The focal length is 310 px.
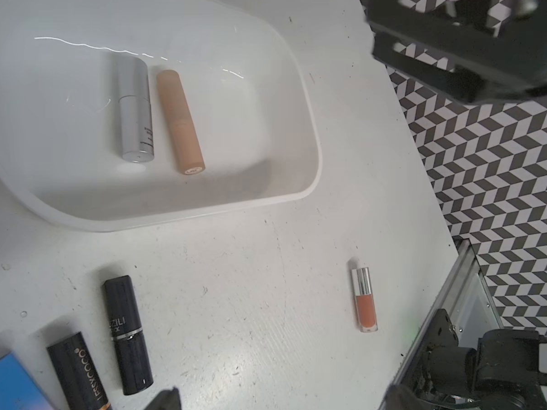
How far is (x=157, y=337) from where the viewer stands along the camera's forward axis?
238 mm

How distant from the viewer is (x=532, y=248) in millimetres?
607

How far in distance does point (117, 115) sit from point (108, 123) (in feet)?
0.034

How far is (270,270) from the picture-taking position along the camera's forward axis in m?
0.324

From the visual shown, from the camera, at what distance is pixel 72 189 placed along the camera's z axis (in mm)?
224

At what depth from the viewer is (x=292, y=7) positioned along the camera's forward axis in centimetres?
45.3

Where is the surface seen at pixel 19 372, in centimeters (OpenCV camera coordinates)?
(-14.7, 9.1, 16.9)

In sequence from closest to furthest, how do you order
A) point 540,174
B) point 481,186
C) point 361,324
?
point 361,324
point 540,174
point 481,186

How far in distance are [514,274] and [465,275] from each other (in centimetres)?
11.9

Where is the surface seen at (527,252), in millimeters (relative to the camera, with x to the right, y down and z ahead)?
(508, 89, 616)

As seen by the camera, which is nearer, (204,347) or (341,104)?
(204,347)

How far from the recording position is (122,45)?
26.8 cm

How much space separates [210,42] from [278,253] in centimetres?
21.0

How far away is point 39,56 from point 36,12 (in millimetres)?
28

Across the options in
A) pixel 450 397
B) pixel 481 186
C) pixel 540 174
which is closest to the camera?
pixel 450 397

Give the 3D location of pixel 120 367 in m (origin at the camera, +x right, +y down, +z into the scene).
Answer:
(-0.108, 0.108, 0.207)

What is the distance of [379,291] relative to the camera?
43.9cm

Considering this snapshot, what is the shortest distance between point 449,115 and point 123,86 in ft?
1.939

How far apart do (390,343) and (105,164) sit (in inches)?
16.22

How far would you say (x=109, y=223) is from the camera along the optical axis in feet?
0.575

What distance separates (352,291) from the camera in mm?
401

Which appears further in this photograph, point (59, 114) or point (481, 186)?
point (481, 186)

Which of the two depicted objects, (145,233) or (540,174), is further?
(540,174)
